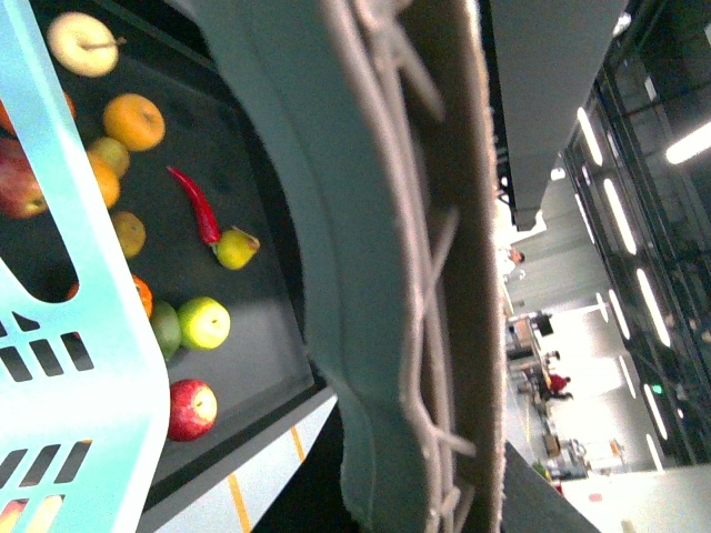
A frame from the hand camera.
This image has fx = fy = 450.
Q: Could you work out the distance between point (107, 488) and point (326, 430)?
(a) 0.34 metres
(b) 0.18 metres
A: b
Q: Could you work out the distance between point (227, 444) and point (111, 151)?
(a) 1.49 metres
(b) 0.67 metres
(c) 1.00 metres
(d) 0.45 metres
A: d
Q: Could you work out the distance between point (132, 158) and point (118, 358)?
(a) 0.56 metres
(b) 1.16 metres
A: a
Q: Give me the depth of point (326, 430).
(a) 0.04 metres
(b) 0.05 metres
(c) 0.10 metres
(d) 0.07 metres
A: d
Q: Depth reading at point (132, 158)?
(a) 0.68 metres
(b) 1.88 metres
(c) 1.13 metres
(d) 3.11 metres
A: a
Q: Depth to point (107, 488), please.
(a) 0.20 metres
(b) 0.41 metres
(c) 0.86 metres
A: a
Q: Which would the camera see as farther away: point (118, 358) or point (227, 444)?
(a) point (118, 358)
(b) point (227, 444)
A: b
